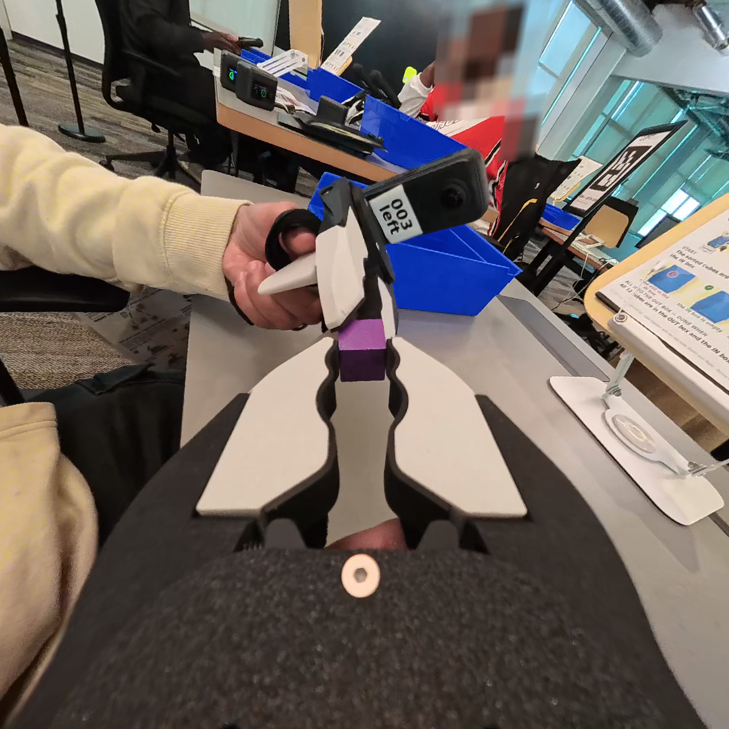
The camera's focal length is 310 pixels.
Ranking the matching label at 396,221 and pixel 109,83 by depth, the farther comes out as pixel 109,83.
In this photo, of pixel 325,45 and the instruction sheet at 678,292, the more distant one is pixel 325,45.
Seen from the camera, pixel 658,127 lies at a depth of 39.0 inches.
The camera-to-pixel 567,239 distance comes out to 46.4 inches.
